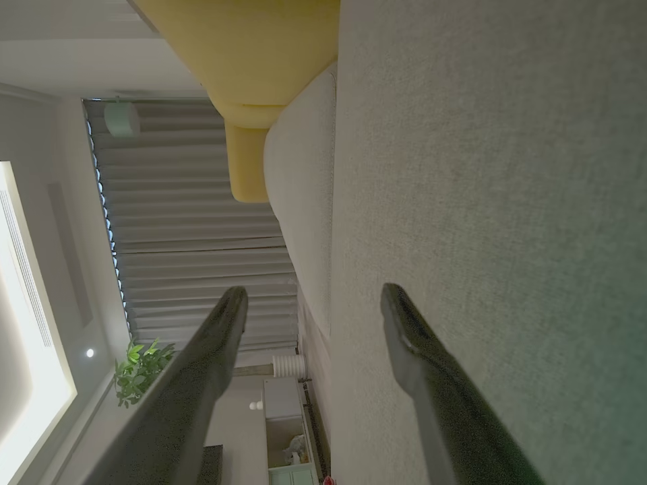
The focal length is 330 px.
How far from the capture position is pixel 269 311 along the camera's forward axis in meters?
3.982

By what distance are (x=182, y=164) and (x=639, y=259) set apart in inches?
148.77

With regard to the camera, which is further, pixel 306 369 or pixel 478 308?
pixel 306 369

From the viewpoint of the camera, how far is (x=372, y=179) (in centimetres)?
25.4

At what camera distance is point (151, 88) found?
272.8 cm

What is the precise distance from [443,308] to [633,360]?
0.081 meters

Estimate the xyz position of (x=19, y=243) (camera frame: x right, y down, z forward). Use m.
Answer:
(-2.381, 0.001, 2.464)

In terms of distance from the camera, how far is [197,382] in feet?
0.223

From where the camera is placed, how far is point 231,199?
360.9 centimetres

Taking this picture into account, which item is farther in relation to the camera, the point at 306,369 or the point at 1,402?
the point at 306,369

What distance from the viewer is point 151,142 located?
10.976 ft

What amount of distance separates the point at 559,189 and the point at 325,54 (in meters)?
0.662

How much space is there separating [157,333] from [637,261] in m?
4.397

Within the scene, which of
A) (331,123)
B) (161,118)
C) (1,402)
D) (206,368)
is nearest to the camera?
(206,368)

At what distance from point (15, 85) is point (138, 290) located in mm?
2162

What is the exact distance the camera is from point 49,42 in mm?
1511

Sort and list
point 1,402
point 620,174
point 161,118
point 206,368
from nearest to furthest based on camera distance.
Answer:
point 206,368
point 620,174
point 1,402
point 161,118

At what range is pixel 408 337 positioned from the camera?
7.9 cm

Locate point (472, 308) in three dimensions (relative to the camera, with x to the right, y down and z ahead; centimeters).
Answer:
(6.5, 2.9, 14.7)

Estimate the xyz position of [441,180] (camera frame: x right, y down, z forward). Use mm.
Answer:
(57, -30, 167)

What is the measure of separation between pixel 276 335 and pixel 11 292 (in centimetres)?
260.1

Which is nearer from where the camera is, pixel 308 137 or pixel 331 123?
pixel 331 123

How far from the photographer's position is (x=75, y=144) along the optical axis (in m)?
3.179
